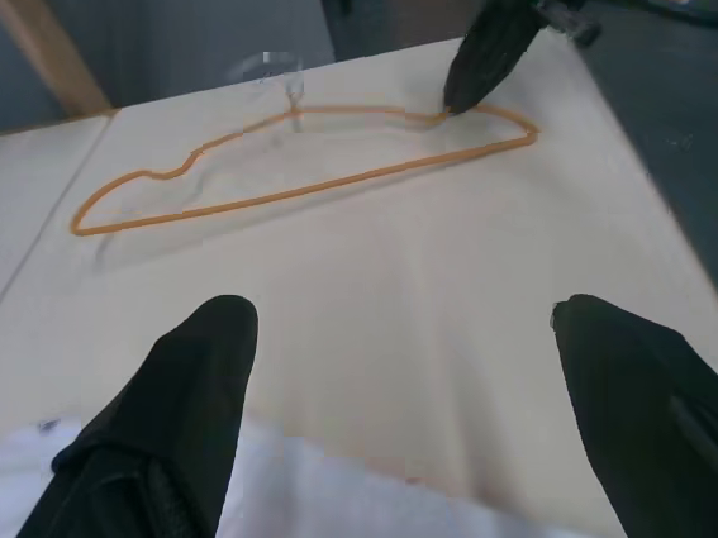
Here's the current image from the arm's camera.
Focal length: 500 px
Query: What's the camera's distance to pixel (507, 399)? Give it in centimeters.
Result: 19 cm.
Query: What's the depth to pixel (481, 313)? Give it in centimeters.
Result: 22 cm.
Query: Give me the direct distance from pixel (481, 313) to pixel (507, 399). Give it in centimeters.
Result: 4 cm.
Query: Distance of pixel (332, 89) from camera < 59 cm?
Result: Yep.
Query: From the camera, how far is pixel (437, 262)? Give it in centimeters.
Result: 25 cm.
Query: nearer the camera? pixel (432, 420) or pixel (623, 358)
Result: Pixel (623, 358).
